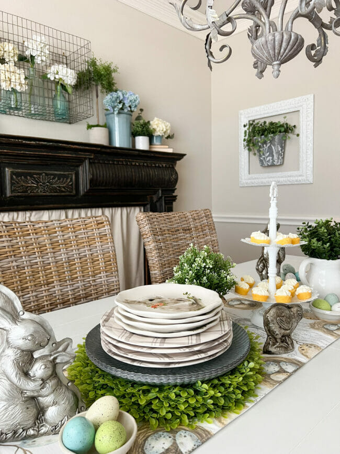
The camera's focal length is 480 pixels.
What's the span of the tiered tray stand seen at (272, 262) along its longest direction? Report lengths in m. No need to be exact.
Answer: Looks like 0.42 metres.
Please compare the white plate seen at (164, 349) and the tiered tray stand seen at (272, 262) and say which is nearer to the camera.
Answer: The white plate, it seems.
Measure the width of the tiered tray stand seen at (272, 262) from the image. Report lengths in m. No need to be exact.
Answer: Somewhere near 0.27 metres.
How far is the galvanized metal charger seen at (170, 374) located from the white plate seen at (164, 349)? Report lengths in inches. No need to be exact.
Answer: 2 inches
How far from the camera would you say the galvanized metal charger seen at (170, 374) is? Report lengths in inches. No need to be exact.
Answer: Depth: 38 inches.
